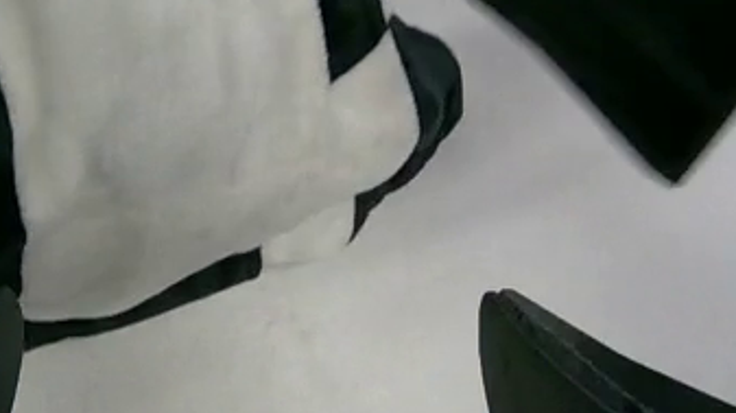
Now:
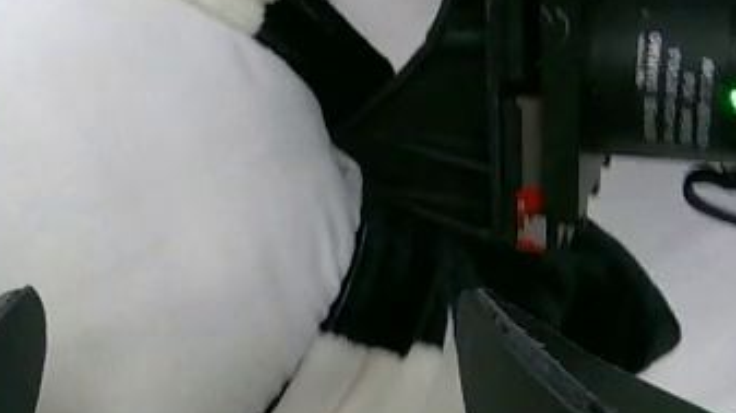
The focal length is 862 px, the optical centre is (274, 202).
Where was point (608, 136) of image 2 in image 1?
moved
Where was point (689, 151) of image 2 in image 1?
moved
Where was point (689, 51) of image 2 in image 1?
moved
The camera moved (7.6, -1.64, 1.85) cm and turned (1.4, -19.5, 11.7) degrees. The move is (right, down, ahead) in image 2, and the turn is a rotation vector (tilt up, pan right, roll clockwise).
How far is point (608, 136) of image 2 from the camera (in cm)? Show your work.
Same point in image 1: it moved, so can't triangulate
Depth by eye ≈ 23.1 cm
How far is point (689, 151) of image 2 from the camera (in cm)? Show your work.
Same point in image 1: it moved, so can't triangulate
Depth by eye ≈ 22.4 cm
